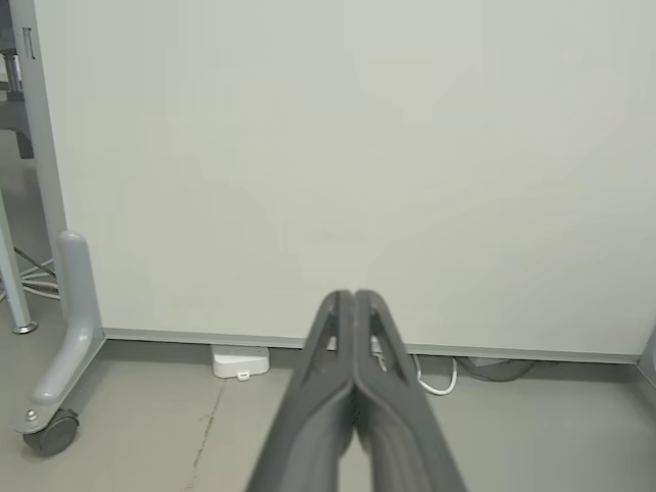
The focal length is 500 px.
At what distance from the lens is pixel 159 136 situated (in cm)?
68.2

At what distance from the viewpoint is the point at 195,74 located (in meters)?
0.647

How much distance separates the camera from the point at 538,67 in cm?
63.0

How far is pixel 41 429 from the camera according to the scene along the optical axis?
0.658 meters

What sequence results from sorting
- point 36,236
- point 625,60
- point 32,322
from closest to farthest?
point 625,60 < point 32,322 < point 36,236

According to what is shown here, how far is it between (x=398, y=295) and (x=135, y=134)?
43.8cm

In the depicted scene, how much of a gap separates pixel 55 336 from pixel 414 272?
649 millimetres

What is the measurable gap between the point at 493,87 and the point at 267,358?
0.552 meters

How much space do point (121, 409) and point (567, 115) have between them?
77.2cm

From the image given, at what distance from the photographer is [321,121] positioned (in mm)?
668

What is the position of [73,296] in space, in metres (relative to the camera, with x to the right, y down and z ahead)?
(-0.378, 0.076, 0.771)

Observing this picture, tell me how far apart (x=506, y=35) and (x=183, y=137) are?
1.425 feet

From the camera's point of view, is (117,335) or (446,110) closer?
(446,110)

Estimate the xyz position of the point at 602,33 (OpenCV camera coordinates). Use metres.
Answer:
(0.346, -0.269, 0.610)

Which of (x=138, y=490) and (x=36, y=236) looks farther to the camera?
(x=36, y=236)

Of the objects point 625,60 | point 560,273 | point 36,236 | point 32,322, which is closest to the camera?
point 625,60

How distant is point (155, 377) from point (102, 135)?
0.391 m

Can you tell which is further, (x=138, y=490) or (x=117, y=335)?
(x=117, y=335)

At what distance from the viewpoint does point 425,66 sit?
63.5 centimetres

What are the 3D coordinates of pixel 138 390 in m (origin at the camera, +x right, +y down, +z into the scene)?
(-0.299, 0.230, 0.805)

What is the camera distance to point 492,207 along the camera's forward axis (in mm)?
716

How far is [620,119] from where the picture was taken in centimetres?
65.6

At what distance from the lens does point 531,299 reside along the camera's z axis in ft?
2.569
